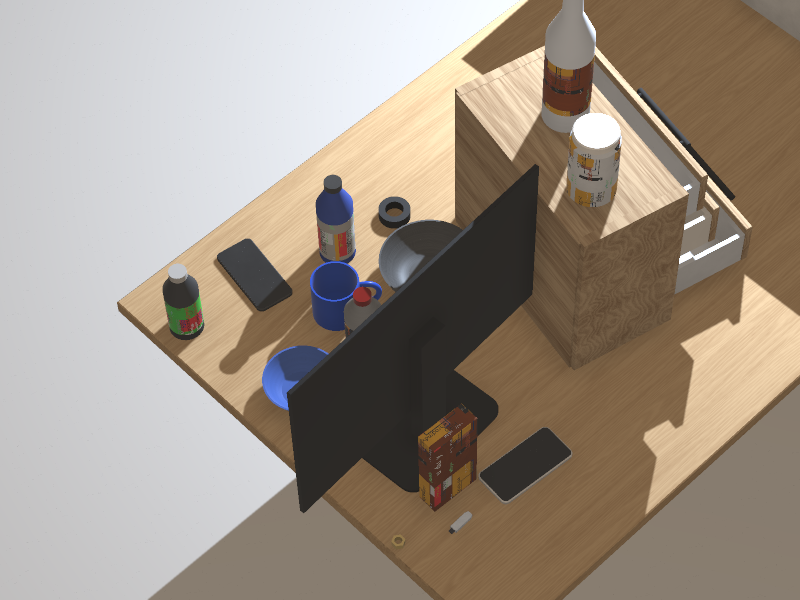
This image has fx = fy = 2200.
what's the gap in depth from point (444, 231) to point (210, 33)
Measure in m. Leave out the unit.
1.5
What's the range from the camera to point (479, 210) (m)? Leave out the unit.
3.6
what is distance between point (702, 248) and the monitor at (415, 353)
Measure in m. Leave out the unit.
0.6
In terms of depth, which comes first from the camera: the phone at (254, 275) or point (24, 237)?
phone at (254, 275)
Distance of point (479, 210) relative to the phone at (254, 275) (m)? Leave out the unit.
0.4
What's the depth to the monitor at (415, 353) (m)? Leave out the unit.
3.3
Tell me the distance from the viewpoint to point (702, 248). Measure in m. Leave out the unit.
3.7
